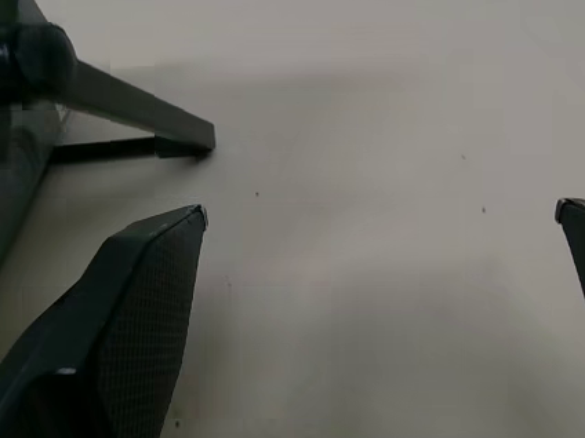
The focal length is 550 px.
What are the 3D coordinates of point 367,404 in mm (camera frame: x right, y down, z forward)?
(17, 42, 127)

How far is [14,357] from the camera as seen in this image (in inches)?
2.49

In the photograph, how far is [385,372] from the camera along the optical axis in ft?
0.426

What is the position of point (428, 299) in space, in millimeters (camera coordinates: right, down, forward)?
(34, 20, 138)

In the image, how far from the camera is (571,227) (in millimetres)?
98

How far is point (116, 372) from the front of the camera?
0.069 m

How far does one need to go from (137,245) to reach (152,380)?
1.9 cm

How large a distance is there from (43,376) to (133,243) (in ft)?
0.073

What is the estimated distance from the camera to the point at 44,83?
0.356 ft

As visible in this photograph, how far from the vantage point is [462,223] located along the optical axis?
15.6 centimetres

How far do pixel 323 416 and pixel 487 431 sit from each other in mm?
36

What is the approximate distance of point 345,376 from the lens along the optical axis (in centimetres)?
13.1

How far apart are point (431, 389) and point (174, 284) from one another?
0.068 m

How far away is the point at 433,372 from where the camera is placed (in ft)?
0.416

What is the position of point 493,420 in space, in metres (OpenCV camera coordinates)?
(0.042, 0.042, 0.114)

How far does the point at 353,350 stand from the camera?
0.439ft

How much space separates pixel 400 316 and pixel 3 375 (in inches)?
3.76
